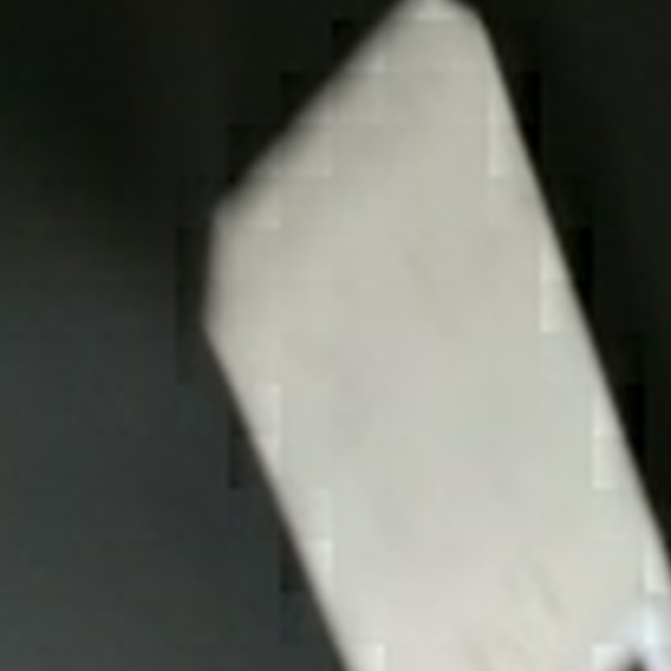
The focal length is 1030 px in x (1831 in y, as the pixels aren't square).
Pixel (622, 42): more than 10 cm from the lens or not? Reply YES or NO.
YES.

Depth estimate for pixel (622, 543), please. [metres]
I'd estimate 0.104 m.

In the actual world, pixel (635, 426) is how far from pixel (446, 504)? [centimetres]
About 4.4 cm, straight-line.

